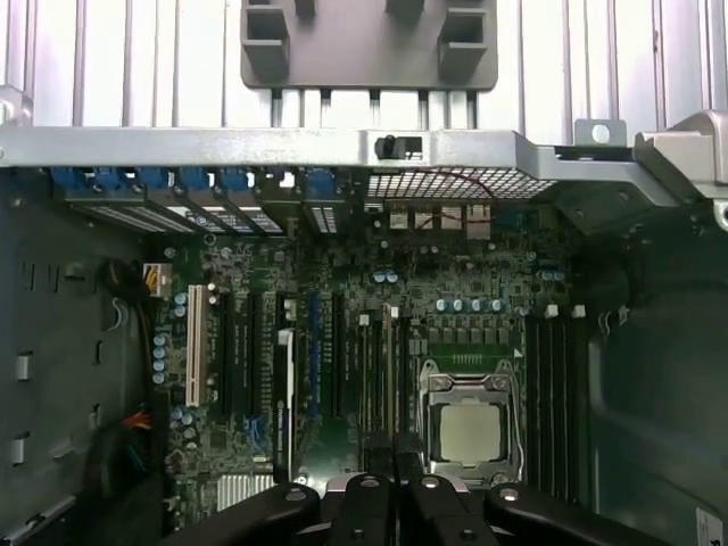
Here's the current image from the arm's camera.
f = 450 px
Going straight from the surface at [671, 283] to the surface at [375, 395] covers 19.9cm.
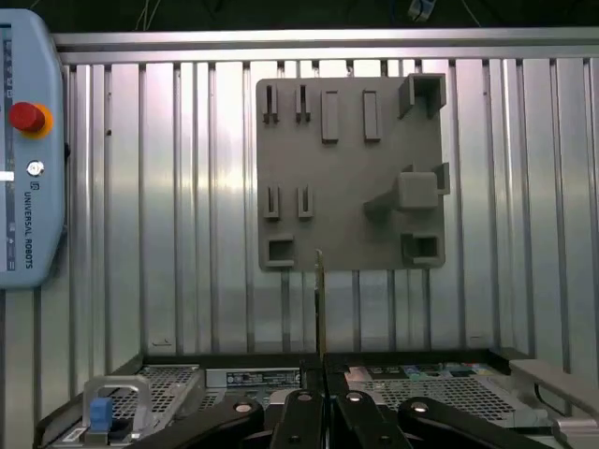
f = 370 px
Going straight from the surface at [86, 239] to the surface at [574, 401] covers 48.1cm.
